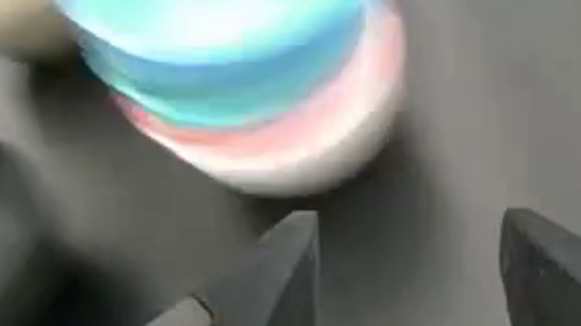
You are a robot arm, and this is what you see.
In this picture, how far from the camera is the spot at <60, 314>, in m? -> 0.426 m.
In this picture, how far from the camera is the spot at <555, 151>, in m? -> 0.373 m.
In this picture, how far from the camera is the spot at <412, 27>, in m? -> 0.476 m.
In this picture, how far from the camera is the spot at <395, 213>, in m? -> 0.385 m.
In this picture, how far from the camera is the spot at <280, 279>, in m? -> 0.078 m.
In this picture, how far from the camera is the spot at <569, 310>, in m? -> 0.078 m.
